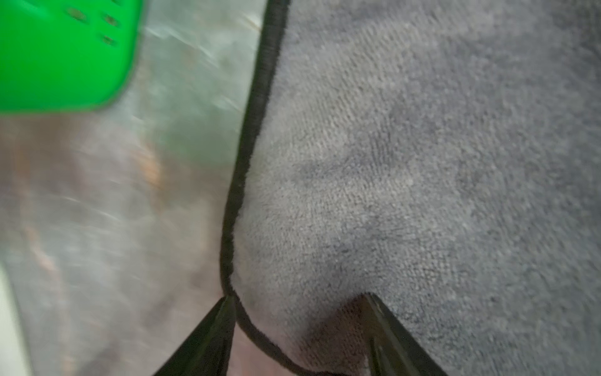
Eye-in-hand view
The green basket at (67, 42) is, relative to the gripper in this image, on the left.
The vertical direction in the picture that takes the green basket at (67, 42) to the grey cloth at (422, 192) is down.
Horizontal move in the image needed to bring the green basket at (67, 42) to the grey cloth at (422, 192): right.
